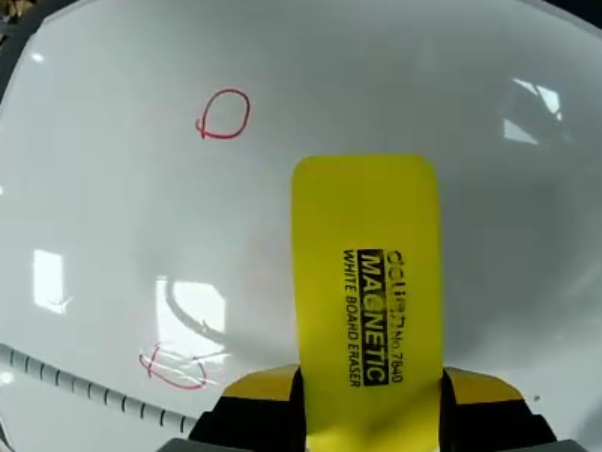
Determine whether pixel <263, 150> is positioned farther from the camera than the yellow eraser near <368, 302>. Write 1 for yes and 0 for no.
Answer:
1
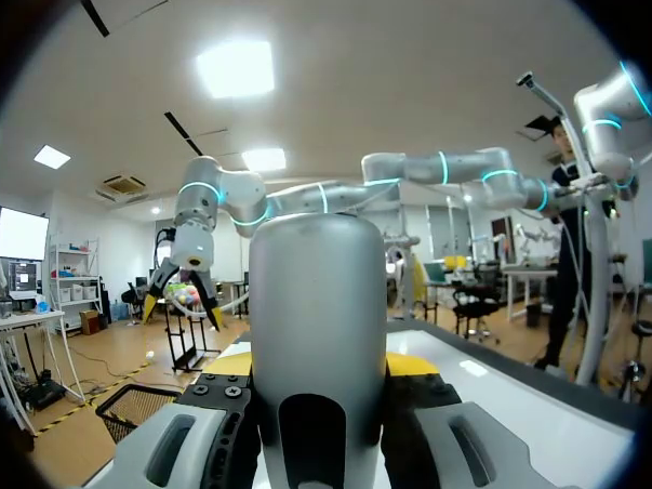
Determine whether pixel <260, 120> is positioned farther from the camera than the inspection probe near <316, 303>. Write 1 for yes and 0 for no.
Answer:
1
